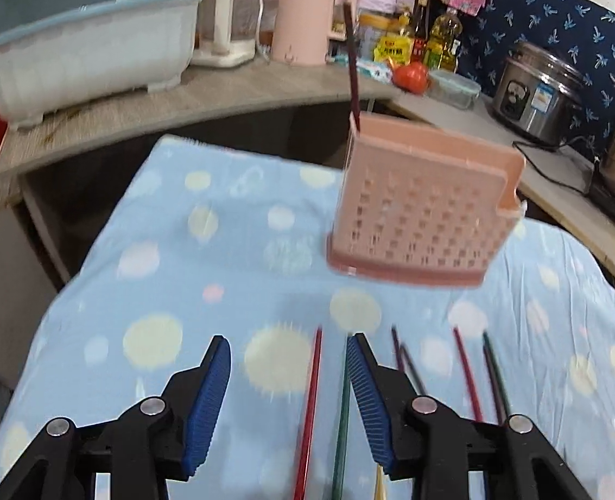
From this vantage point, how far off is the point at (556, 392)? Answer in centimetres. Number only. 25.0
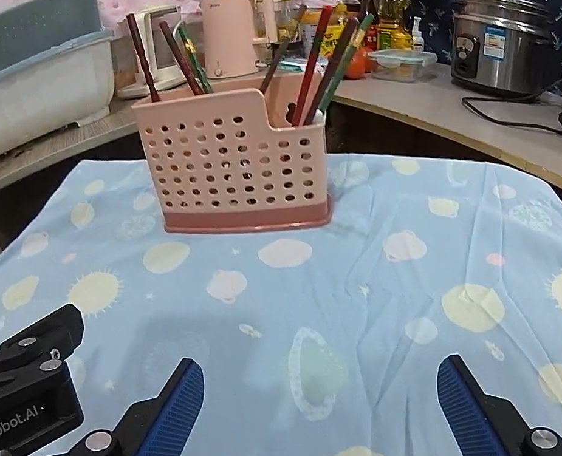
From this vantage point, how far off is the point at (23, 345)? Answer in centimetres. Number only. 9.6
